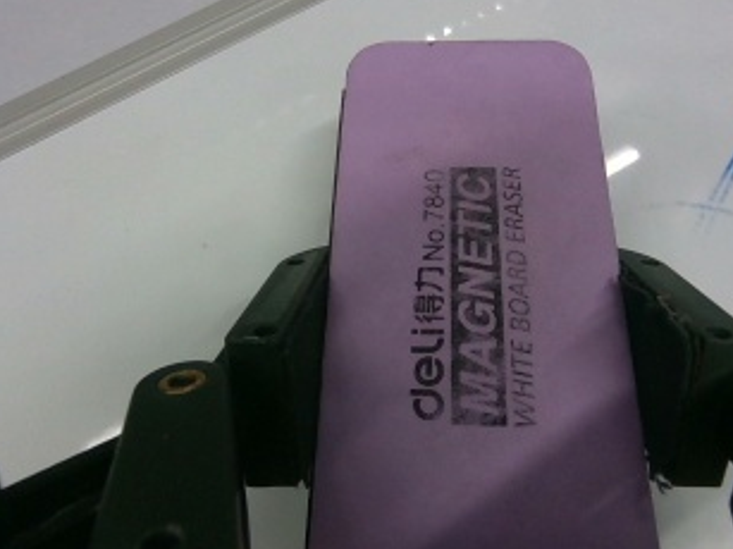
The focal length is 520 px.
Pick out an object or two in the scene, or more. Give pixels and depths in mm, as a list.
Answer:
- purple magnetic whiteboard eraser (483, 294): 80 mm

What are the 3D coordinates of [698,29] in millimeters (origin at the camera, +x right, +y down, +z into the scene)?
(92, -68, 133)

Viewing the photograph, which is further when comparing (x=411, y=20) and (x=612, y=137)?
(x=411, y=20)

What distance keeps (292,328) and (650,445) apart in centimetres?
5.3

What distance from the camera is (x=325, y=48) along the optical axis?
0.496 feet

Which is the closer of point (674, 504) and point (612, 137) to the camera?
point (674, 504)

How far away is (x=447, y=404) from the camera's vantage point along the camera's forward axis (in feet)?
0.24

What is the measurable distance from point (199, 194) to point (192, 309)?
31mm

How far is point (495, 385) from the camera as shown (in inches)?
2.94

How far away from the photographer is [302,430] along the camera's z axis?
0.240 ft

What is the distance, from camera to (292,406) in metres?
0.07

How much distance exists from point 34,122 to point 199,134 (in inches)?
1.99

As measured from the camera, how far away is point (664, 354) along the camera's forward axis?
6.6 centimetres

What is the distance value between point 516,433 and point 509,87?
6.1 cm

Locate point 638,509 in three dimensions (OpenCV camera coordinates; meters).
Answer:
(0.037, 0.032, 0.068)

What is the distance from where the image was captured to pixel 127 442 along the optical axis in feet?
0.19

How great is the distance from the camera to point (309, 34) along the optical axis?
0.15m

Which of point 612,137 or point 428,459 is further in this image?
point 612,137
